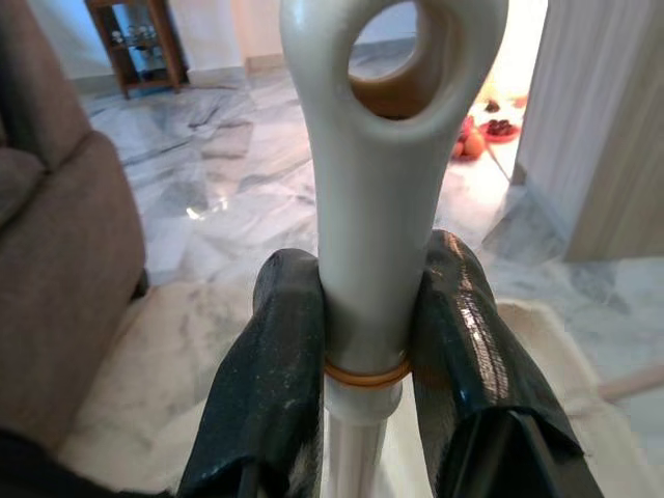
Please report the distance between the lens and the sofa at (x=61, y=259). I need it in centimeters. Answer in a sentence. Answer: The camera sees the sofa at (x=61, y=259) at a depth of 79.7 cm.
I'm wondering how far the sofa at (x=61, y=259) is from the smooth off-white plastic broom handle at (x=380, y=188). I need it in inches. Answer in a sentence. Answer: Between the smooth off-white plastic broom handle at (x=380, y=188) and the sofa at (x=61, y=259), the distance is 35.5 in.
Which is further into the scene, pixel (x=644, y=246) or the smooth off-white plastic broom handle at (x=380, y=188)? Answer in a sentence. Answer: Depth comparison of pixel (x=644, y=246) and the smooth off-white plastic broom handle at (x=380, y=188): the farther is pixel (x=644, y=246).
